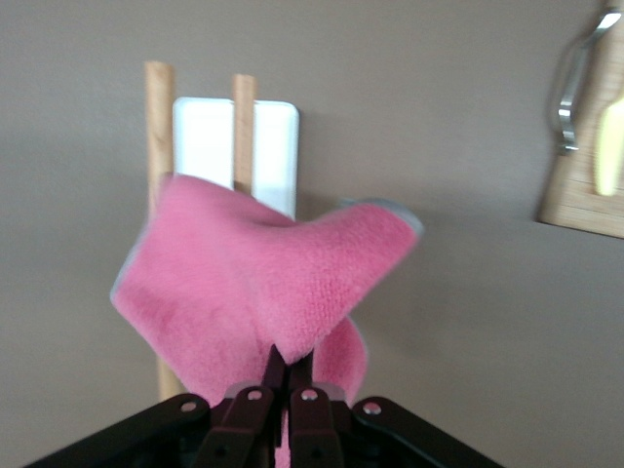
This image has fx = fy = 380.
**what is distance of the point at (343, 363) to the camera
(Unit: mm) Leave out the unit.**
173

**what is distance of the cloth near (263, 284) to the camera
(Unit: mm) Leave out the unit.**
151

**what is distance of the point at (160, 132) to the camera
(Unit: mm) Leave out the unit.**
206

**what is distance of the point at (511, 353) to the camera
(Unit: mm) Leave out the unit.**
374

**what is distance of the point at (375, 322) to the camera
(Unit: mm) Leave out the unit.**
369

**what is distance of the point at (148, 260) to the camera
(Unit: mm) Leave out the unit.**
190

